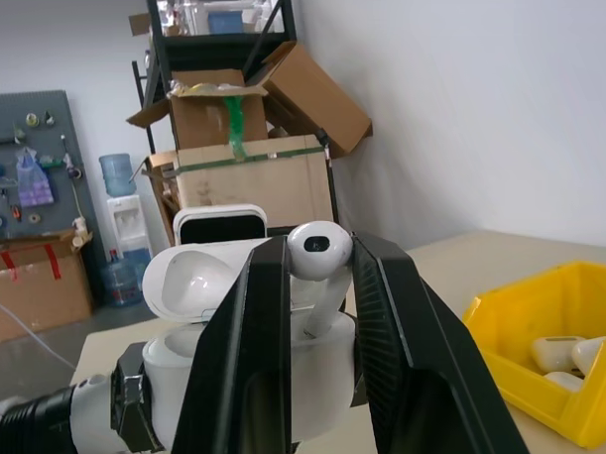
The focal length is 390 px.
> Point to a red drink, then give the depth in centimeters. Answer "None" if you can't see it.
None
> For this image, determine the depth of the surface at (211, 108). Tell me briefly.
Close to 96.8 centimetres.
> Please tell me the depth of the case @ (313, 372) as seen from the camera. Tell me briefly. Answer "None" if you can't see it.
10.1 centimetres from the camera.
